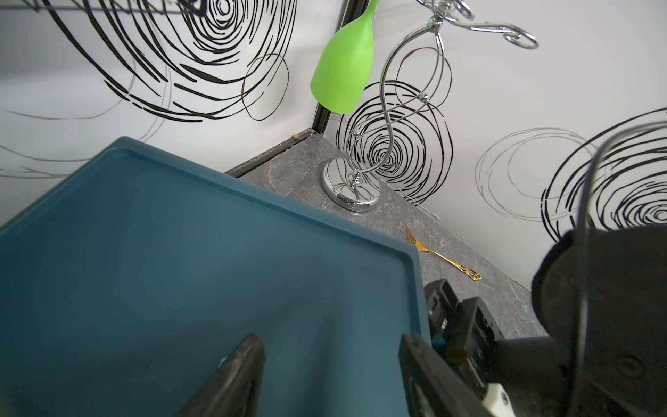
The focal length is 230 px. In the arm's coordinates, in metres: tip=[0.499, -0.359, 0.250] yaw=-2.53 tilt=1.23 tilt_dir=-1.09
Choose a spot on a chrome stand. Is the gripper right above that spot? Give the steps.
Chrome stand: at (350, 183)
Spot straight below the gripper: (316, 355)
Error right in the picture ≈ 0.127 m
Error up in the picture ≈ 0.369 m
Picture right, in the arm's axes = (cos(yaw), sin(yaw)) = (cos(-2.53), sin(-2.53)) = (-0.819, -0.574)
Picture up, in the arm's axes = (-sin(yaw), cos(yaw)) = (0.574, -0.819)
Move = error right * picture right + error up * picture up = 0.127 * (-0.819, -0.574) + 0.369 * (0.574, -0.819) = (0.108, -0.375) m
New position = tip + move = (0.499, -0.359) + (0.108, -0.375) = (0.607, -0.734) m
Length of the move = sqrt(0.108^2 + (-0.375)^2) = 0.390 m
Lined up (within 0.02 m)? 0.390 >= 0.02, so no
